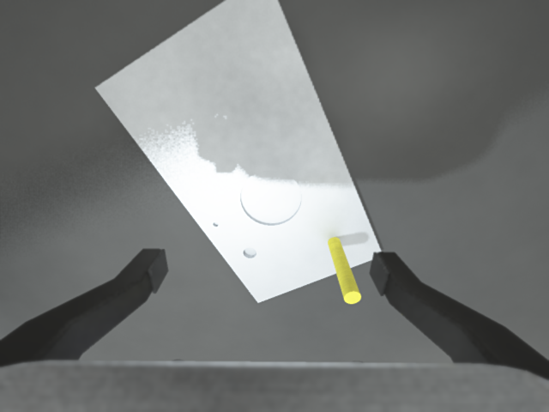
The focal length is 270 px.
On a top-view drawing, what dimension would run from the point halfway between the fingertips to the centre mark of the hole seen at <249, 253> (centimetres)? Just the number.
6.0
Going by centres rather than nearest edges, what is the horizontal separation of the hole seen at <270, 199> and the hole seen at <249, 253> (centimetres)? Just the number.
5.0
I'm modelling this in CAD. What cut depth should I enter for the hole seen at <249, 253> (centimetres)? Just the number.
0.4
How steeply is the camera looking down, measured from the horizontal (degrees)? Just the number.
62
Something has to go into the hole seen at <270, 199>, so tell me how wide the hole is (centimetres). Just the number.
4.4
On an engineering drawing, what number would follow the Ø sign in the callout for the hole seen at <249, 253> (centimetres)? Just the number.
1.1
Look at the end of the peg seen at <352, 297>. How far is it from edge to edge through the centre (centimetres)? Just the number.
1.0
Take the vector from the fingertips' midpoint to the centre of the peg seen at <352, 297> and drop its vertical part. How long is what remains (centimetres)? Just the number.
6.7
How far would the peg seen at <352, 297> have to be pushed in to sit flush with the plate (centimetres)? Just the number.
5.6
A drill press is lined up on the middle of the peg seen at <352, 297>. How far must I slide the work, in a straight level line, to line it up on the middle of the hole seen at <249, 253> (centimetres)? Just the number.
6.6
